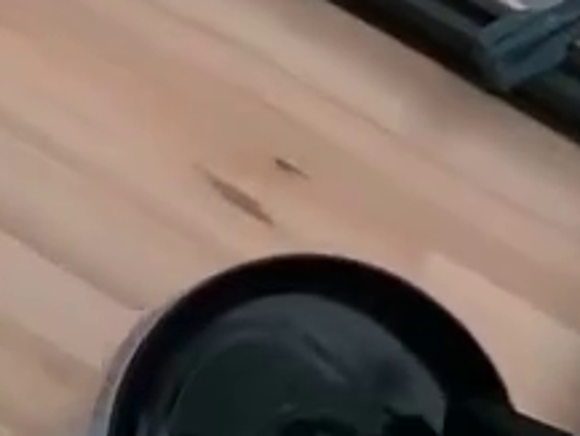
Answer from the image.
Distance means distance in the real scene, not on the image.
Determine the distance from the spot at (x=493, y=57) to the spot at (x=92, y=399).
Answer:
approx. 174 millimeters
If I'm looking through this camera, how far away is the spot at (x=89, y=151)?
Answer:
approx. 278 millimeters
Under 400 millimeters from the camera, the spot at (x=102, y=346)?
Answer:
yes
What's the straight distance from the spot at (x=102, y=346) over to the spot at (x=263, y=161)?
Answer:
approx. 83 millimeters
